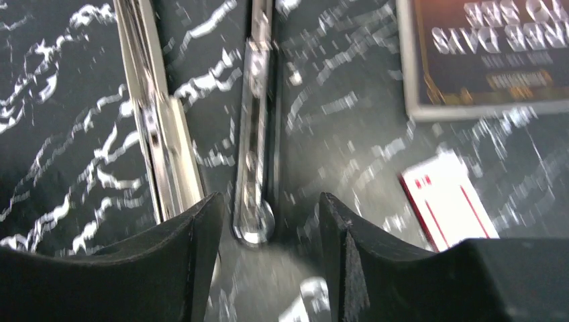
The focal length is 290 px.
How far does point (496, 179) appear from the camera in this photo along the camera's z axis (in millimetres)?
201

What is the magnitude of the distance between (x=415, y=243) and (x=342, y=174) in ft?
0.230

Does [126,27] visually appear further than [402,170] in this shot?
Yes

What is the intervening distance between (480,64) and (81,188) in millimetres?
330

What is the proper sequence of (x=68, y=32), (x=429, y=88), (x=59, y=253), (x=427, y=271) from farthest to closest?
(x=68, y=32), (x=59, y=253), (x=429, y=88), (x=427, y=271)

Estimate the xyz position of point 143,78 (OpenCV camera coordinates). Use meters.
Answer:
(-0.112, -0.068, 0.228)

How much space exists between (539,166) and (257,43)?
0.731 feet

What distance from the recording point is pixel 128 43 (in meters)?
0.233

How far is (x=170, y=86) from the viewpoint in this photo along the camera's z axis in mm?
249

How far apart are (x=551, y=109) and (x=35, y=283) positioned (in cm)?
27.6

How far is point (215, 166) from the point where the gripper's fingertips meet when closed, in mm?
100

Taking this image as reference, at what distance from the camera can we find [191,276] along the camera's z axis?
0.097 m

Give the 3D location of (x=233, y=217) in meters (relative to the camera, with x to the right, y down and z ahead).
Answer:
(-0.040, 0.041, 0.224)

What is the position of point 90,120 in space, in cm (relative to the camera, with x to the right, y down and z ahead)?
(-17.4, -3.9, 25.8)

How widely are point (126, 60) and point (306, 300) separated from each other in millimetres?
231

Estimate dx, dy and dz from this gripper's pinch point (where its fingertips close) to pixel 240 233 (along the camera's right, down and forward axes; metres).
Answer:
(-0.026, 0.035, 0.071)

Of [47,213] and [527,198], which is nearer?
[527,198]

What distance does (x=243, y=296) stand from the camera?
0.719 feet

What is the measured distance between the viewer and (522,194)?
0.197m

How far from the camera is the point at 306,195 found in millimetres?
221

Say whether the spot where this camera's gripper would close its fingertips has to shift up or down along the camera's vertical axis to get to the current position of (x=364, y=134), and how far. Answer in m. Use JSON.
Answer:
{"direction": "up", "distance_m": 0.040}

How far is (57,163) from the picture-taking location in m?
0.258

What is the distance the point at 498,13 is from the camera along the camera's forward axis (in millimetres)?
202

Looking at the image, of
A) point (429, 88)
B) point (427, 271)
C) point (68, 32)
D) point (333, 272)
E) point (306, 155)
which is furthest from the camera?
point (68, 32)

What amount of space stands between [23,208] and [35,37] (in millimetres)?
164

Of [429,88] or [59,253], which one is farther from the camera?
[59,253]

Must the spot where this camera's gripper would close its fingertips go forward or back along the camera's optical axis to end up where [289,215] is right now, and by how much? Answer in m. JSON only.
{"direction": "forward", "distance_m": 0.071}
